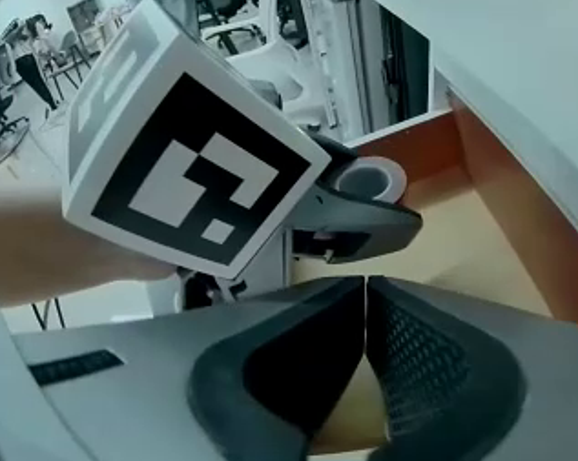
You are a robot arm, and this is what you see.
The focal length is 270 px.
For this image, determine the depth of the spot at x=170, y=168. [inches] 3.1 in
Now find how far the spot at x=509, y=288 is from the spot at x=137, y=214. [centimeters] 31.2 cm
